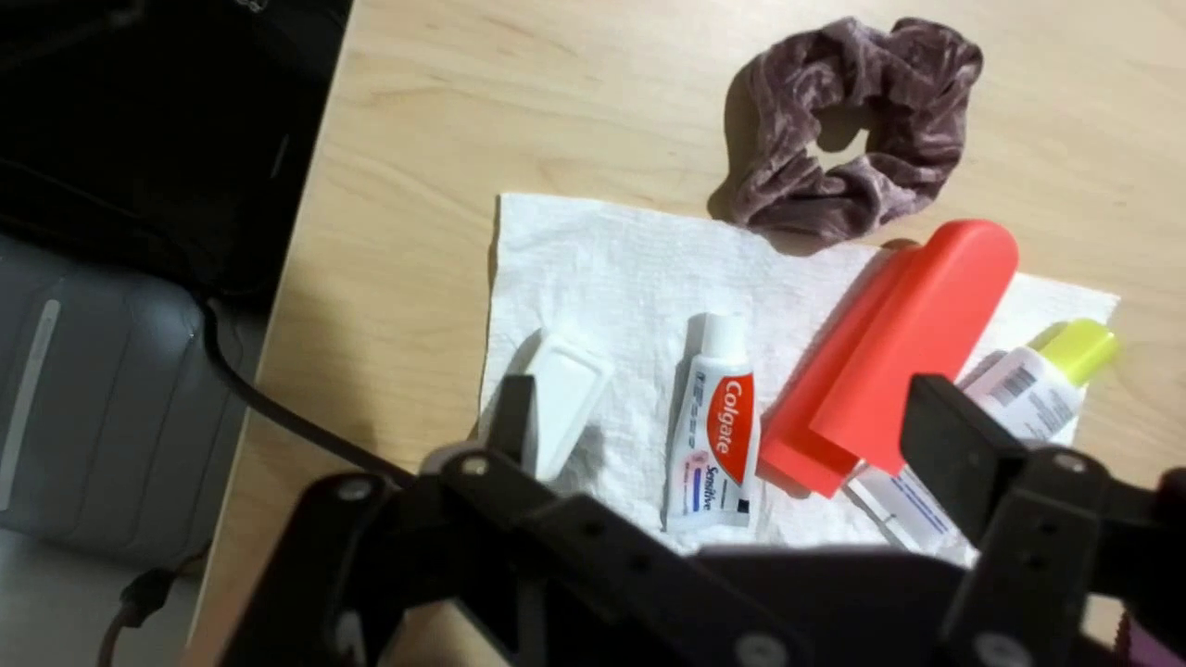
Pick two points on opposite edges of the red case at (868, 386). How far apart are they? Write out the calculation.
Real size ≈ 12.3 cm
Edge pixels: (806, 489), (969, 220)
Size in the image = √((969 - 806)² + (489 - 220)²) = 315 px
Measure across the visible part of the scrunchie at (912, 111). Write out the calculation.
Real size ≈ 9.6 cm
Edge pixels: (726, 106), (960, 160)
Size in the image = √((960 - 726)² + (160 - 106)²) = 240 px
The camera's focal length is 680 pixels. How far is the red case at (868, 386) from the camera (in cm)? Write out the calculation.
Distance from the camera = focal length × real size / size in the image = 680 × 12.3 / 315 = 26.6 cm
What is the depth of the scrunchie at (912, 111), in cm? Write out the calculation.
Distance from the camera = focal length × real size / size in the image = 680 × 9.6 / 240 = 27.2 cm
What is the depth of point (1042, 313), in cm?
30.8
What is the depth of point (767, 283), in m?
0.286
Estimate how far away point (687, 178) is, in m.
0.278
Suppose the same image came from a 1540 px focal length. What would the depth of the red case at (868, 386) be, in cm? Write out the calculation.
Distance from the camera = focal length × real size / size in the image = 1540 × 12.3 / 315 = 60.1 cm
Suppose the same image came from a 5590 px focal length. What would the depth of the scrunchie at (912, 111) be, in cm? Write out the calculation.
Distance from the camera = focal length × real size / size in the image = 5590 × 9.6 / 240 = 223.6 cm
